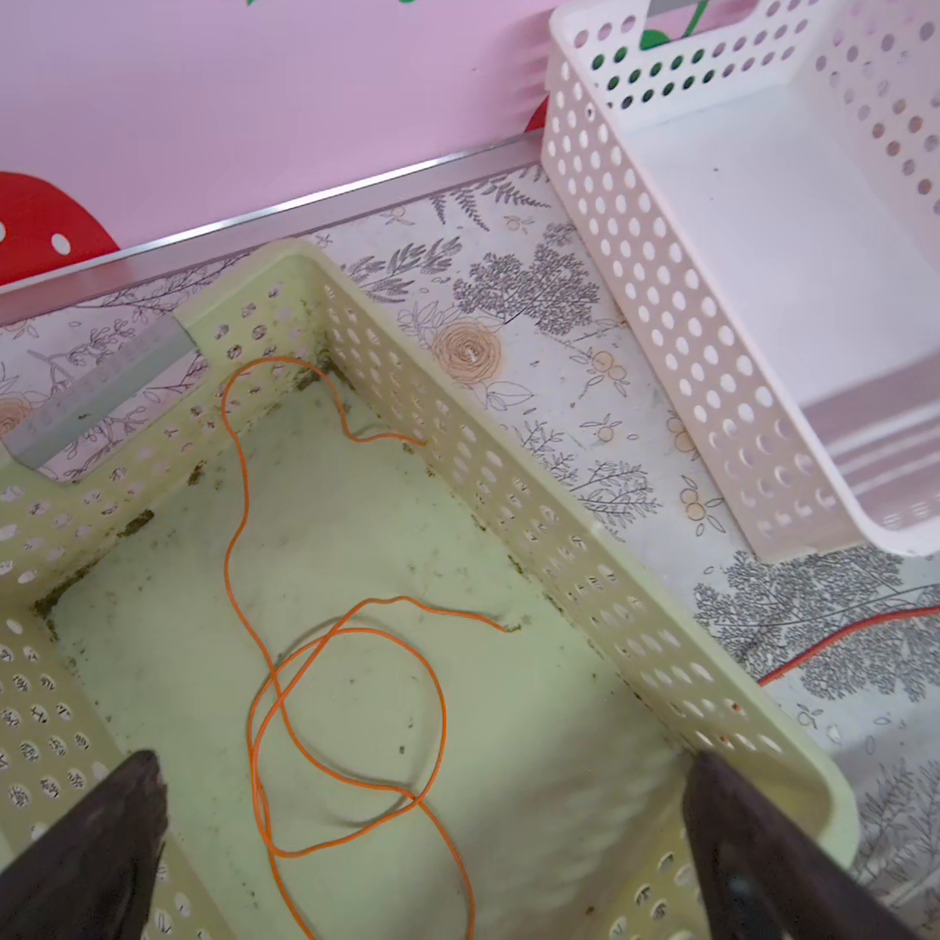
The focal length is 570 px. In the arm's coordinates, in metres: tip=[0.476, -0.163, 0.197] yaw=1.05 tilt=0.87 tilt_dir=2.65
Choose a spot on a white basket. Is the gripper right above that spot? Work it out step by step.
White basket: at (919, 305)
Going straight down, the gripper lands at: (435, 743)
Gap right in the image ≈ 0.287 m
Gap up in the image ≈ 0.215 m
Image right, in the arm's axes = (cos(yaw), sin(yaw)) = (cos(1.05), sin(1.05)) = (0.498, 0.867)
Image up, in the arm's axes = (-sin(yaw), cos(yaw)) = (-0.867, 0.498)
Move = gap right × image right + gap up × image up = 0.287 × (0.498, 0.867) + 0.215 × (-0.867, 0.498) = (-0.043, 0.356) m
Target = tip + move = (0.476, -0.163) + (-0.043, 0.356) = (0.433, 0.193) m
Length of the move = √((-0.043)² + 0.356²) = 0.359 m
Lined up (within 0.02 m)? 0.359 ≥ 0.02, so no
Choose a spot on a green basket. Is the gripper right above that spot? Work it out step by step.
Green basket: at (562, 818)
Going straight down, the gripper lands at: (435, 743)
Gap right in the image ≈ 0.055 m
Gap up in the image ≈ -0.028 m
Image right, in the arm's axes = (cos(yaw), sin(yaw)) = (cos(1.05), sin(1.05)) = (0.498, 0.867)
Image up, in the arm's axes = (-sin(yaw), cos(yaw)) = (-0.867, 0.498)
Move = gap right × image right + gap up × image up = 0.055 × (0.498, 0.867) + (-0.028) × (-0.867, 0.498) = (0.052, 0.034) m
Target = tip + move = (0.476, -0.163) + (0.052, 0.034) = (0.528, -0.129) m
Length of the move = √(0.052² + 0.034²) = 0.062 m
Lined up (within 0.02 m)? 0.062 ≥ 0.02, so no
